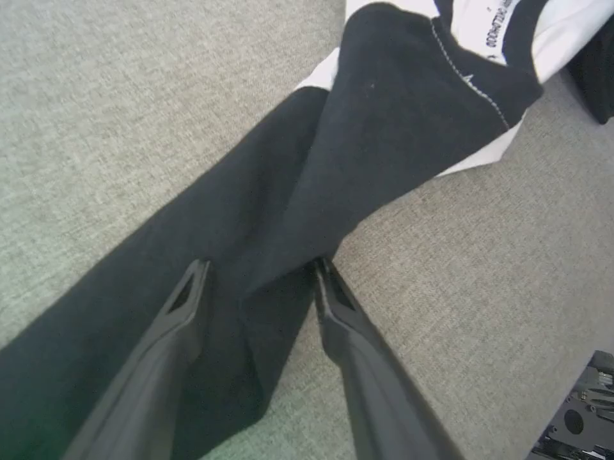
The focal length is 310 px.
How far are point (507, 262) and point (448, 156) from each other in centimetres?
5.7

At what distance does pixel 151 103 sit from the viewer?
122 mm

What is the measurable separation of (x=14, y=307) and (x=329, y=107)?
131 millimetres

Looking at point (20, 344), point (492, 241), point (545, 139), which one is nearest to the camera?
point (20, 344)

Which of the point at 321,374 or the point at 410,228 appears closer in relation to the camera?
the point at 321,374

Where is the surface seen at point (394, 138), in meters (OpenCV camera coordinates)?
(0.035, -0.037, 0.130)

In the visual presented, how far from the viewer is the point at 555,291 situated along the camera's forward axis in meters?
0.156

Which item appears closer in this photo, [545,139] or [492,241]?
[492,241]

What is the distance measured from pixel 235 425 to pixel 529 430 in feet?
0.388

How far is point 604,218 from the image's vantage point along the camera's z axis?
7.32 inches

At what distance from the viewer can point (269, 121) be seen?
0.425ft

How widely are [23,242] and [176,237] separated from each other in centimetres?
4.9

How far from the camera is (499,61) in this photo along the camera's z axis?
154 mm

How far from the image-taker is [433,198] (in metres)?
0.151

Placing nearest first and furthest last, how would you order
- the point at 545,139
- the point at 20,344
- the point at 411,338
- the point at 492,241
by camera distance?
1. the point at 20,344
2. the point at 411,338
3. the point at 492,241
4. the point at 545,139

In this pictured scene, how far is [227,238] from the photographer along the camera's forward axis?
4.45 inches

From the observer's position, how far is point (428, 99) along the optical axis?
137 mm

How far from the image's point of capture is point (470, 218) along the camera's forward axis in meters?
0.154

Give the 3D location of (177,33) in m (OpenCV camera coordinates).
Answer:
(-0.061, -0.093, 0.141)

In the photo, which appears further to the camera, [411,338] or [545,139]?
[545,139]

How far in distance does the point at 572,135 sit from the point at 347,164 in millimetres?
167

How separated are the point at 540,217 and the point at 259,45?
0.164 metres

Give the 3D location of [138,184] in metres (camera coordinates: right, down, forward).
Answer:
(-0.062, -0.016, 0.110)
